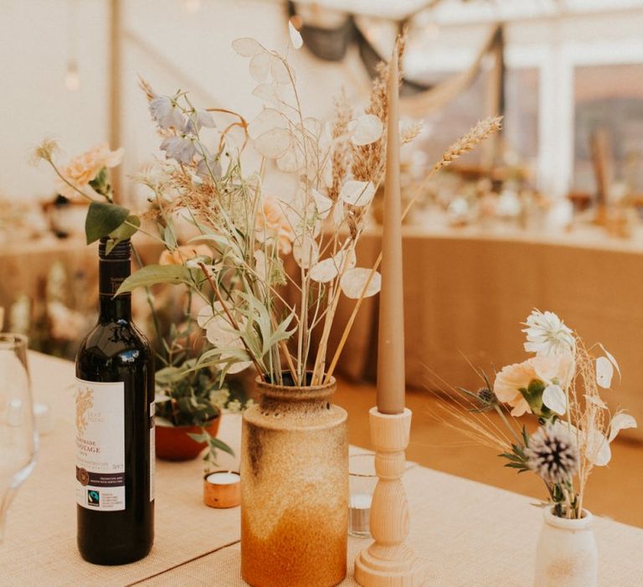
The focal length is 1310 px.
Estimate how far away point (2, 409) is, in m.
1.052
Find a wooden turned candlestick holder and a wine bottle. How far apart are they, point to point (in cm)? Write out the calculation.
Wooden turned candlestick holder: at (390, 510), depth ~ 112.8 cm
Wine bottle: at (115, 428), depth ~ 114.0 cm
Difference across the image ~ 24.9 cm
Depth difference = 114.0 - 112.8 = 1.2 cm
Total distance = sqrt(difference across the image**2 + depth difference**2) = sqrt(24.9**2 + 1.2**2) = 24.9 cm
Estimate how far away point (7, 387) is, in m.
1.038
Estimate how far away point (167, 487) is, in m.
1.407
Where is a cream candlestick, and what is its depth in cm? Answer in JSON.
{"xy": [392, 266], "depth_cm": 109.6}
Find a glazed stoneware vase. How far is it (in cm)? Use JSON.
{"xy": [293, 488], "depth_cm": 109.8}
